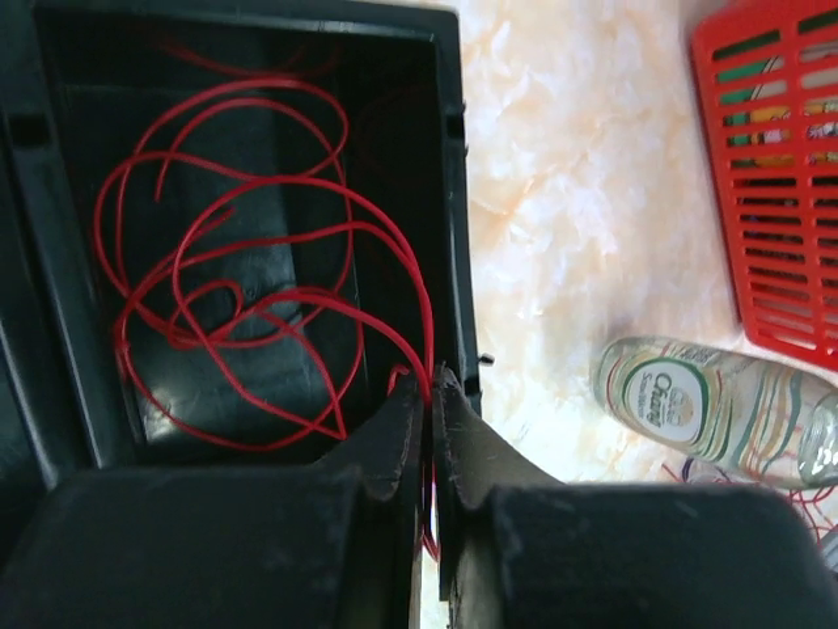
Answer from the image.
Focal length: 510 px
- Vector, fingertips to the Chang bottle, camera axes x right, y down, z forward, centimeters.
= 16.3, 3.2, 10.2
